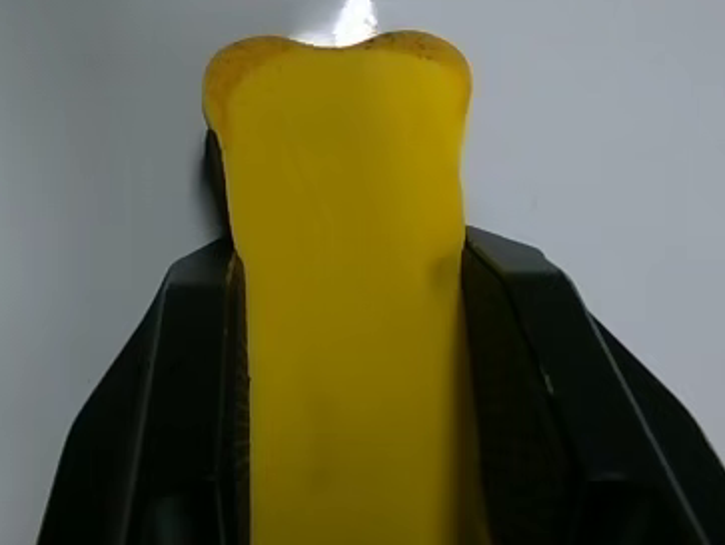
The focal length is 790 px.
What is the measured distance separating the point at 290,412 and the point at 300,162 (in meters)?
0.029

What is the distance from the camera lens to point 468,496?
0.092 metres

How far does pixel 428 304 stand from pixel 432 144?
2.0cm

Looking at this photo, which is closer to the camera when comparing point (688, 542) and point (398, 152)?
point (688, 542)

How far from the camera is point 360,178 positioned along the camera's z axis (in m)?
0.095

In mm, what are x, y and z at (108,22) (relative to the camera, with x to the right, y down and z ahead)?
(-37, -37, 111)

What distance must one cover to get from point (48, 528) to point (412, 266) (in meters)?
0.049

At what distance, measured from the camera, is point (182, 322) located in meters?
0.077

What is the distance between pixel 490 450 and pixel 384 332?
1.7 cm

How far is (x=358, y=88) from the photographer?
9.6 centimetres

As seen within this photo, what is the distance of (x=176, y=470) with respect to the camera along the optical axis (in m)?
0.063

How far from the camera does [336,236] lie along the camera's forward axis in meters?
0.093

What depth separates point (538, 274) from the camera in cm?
8.7

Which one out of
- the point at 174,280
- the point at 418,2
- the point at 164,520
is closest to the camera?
the point at 164,520

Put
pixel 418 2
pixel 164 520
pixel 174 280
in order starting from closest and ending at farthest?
pixel 164 520 < pixel 174 280 < pixel 418 2

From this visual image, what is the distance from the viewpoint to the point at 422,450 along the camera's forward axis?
9.1cm

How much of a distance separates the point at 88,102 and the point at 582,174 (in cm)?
7.5

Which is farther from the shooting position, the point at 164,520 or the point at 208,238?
the point at 208,238

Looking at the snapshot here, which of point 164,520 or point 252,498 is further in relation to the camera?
point 252,498

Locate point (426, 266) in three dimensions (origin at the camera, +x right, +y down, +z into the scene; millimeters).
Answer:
(7, -1, 95)

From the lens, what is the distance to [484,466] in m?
0.090

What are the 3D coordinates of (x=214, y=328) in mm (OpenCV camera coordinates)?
(-14, 5, 77)

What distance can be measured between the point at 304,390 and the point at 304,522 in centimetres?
1.4
